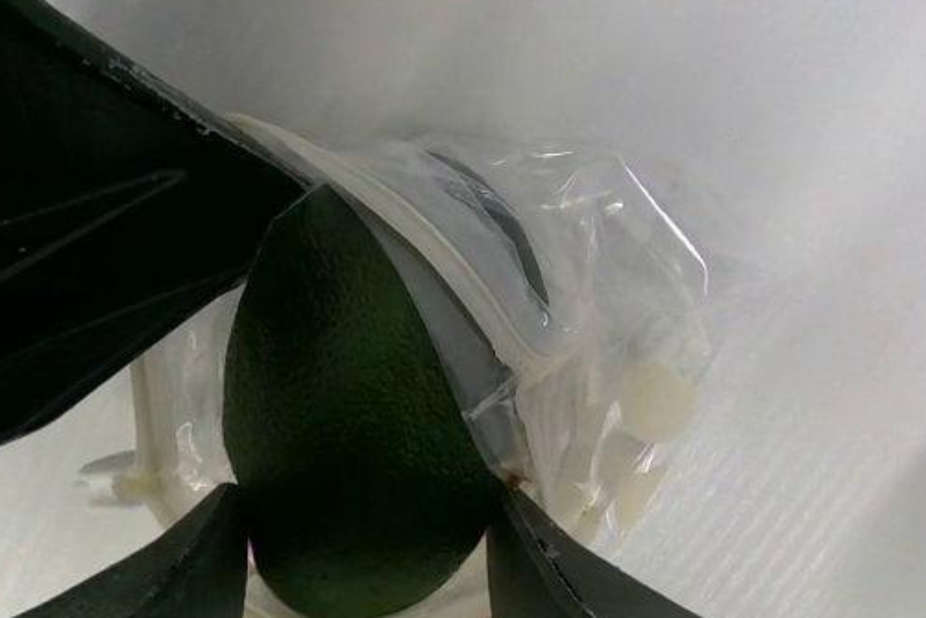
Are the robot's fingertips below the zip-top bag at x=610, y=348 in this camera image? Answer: Yes.
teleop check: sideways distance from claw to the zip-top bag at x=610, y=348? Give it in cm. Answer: I'd say 5.3 cm to the right.
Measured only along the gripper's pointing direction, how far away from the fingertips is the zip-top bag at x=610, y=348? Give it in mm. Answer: That'd be 30 mm.
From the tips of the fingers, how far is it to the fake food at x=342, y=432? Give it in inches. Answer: The gap is 1.4 in.
